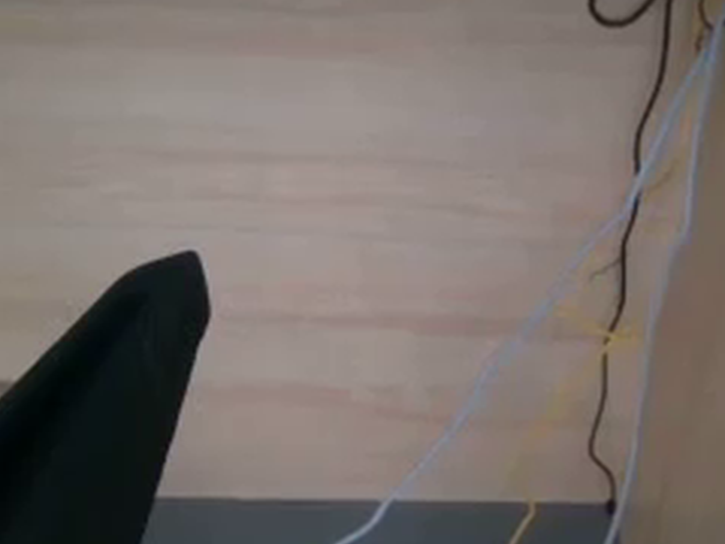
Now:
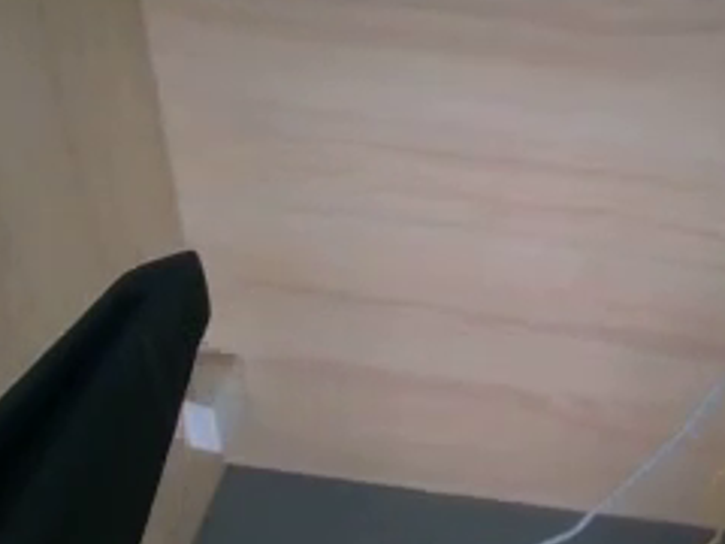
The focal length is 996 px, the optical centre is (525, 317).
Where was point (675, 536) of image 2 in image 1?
[490, 514]
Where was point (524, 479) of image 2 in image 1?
[340, 475]
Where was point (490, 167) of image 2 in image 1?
[235, 162]
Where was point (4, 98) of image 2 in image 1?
out of view
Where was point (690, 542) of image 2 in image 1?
[507, 519]
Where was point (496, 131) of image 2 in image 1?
[233, 124]
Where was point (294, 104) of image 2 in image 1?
[16, 113]
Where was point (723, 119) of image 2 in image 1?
[458, 92]
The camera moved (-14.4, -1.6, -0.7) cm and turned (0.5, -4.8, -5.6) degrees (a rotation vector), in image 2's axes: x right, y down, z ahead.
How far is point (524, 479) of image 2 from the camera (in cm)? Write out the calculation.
Match in image 1: (340, 475)
Lens distortion: small
With the camera's turn undone = (340, 475) rotated by (-0.5, 4.8, 5.6) degrees = (410, 467)
Shift in x = 410 − 524 = -114 px
Pixels from centre = 410 − 525 = -115 px
Depth = (focal length × move right − pixels from centre × move ahead) ÷ shift = (996 × (-14.4) − (-115) × (-0.7)) ÷ (-114) = (-14342.4 − 80.5) ÷ (-114) = -14422.9 ÷ (-114) = 126.5 cm
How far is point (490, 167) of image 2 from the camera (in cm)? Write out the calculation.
Match in image 1: (235, 162)
Lens distortion: small
With the camera's turn undone = (235, 162) rotated by (-0.5, 4.8, 5.6) degrees = (339, 151)
Shift in x = 339 − 490 = -151 px
Pixels from centre = 339 − 525 = -186 px
Depth = (focal length × move right − pixels from centre × move ahead) ÷ shift = (996 × (-14.4) − (-186) × (-0.7)) ÷ (-151) = (-14342.4 − 130.2) ÷ (-151) = -14472.6 ÷ (-151) = 95.8 cm
